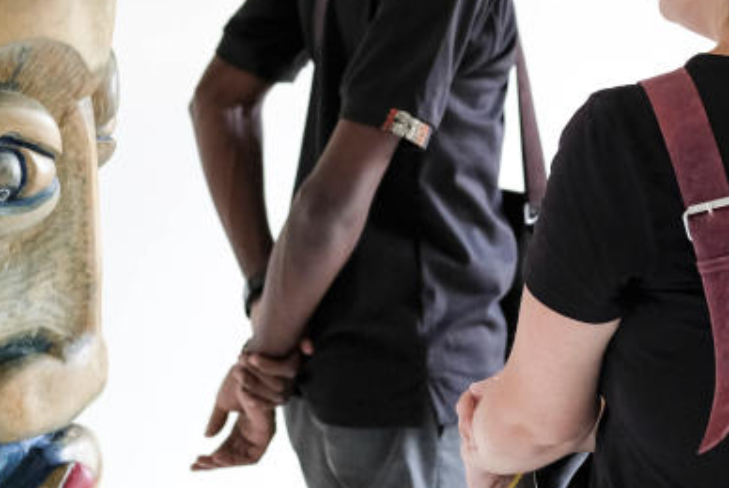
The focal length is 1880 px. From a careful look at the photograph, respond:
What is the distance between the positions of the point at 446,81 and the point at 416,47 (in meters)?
0.06

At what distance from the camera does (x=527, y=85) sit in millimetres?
2625

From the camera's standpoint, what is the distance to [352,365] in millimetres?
2494

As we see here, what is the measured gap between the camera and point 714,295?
1.48 metres

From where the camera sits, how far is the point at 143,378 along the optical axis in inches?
147

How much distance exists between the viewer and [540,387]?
164 centimetres

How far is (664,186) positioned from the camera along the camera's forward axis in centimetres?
149

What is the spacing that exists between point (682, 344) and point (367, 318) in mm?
987

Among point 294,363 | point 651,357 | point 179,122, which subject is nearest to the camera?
point 651,357

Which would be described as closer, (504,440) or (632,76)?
(504,440)

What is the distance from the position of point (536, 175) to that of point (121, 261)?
1347 millimetres

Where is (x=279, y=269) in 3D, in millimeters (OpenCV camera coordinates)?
(-109, 32, 2465)

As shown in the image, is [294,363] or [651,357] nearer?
[651,357]

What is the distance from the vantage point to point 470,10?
7.82 ft

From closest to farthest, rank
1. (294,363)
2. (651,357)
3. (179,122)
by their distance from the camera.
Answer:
(651,357), (294,363), (179,122)

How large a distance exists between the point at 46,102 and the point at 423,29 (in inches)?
22.6

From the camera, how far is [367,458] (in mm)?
2507

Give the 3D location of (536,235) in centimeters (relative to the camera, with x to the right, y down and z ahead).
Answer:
(14, -1, 157)

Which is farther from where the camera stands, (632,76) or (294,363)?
(632,76)

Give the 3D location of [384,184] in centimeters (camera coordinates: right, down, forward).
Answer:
(3, -8, 247)

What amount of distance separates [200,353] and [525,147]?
1383mm

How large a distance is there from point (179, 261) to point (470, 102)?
139 cm

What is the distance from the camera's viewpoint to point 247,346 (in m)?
2.55
